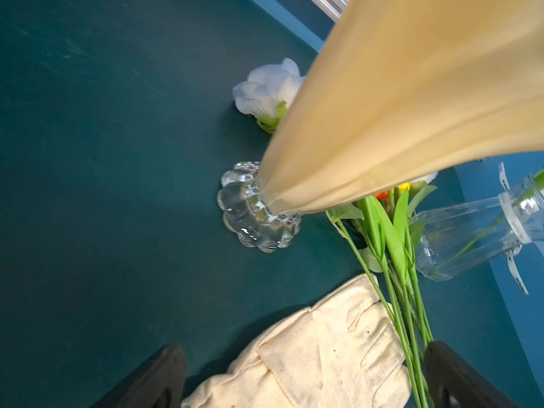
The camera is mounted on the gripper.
gripper tip distance to the amber vase located at (454, 92) ... 11 cm.
in-hand camera vertical offset from the gripper axis to the cloth glove located at (321, 356) ... 13 cm down.
the cloth glove located at (321, 356) ahead of fingertips along the approach axis ... 8 cm.
in-plane offset from the gripper's centerline to the white rose located at (267, 89) ... 4 cm left; 7 cm up.
